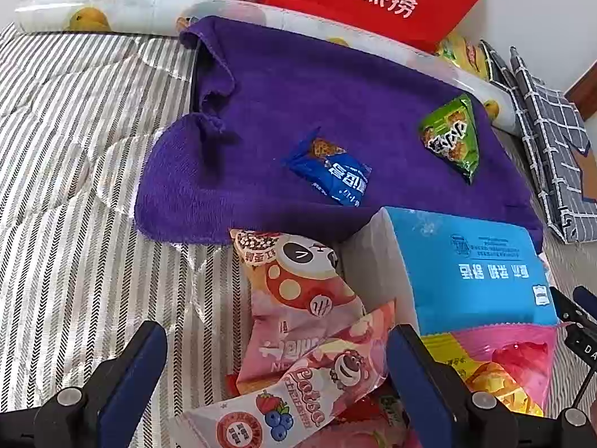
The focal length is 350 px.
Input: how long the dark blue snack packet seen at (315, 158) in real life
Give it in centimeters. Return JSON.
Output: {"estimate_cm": 6.0}
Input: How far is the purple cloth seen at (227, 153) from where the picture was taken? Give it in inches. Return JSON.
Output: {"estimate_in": 9.4}
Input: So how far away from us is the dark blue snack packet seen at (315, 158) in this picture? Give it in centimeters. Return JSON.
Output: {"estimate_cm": 24.3}
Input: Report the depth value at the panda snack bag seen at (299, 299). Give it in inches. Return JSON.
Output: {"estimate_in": 6.2}
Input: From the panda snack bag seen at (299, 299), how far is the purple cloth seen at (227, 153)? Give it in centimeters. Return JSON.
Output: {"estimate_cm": 12.8}
